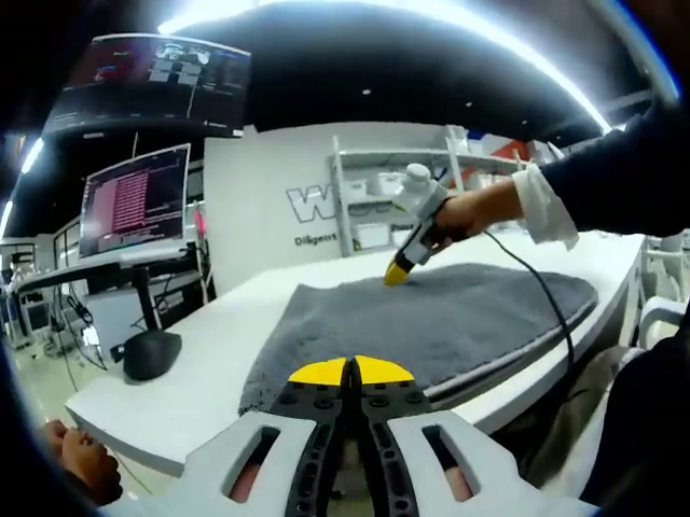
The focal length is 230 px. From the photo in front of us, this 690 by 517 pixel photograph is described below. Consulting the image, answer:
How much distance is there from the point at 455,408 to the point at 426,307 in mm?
143

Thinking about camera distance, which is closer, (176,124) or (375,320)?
(375,320)

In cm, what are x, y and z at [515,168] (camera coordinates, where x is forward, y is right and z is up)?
(309.1, 300.3, 160.4)

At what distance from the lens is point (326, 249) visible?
2.951 metres

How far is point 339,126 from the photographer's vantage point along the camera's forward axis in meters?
2.926

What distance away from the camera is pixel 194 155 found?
8.522ft

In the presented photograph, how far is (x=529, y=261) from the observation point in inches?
15.05

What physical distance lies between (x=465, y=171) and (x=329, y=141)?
87.29 inches

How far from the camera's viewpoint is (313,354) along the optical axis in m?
0.145

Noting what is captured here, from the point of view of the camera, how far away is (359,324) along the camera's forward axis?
0.207 meters

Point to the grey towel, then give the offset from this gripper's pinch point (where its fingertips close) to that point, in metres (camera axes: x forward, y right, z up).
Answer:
(431, 318), offset (0.076, 0.080, -0.006)

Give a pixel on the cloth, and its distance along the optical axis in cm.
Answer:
[401, 318], 21.4 cm

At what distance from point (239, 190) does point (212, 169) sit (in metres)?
0.489

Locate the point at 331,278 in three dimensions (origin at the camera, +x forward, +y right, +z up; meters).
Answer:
(0.608, -0.047, -0.055)

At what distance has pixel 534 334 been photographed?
0.120 metres

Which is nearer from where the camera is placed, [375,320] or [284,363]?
[284,363]

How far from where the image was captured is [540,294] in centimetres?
18.8

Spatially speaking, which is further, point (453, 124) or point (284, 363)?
point (453, 124)

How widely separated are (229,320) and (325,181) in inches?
111.44
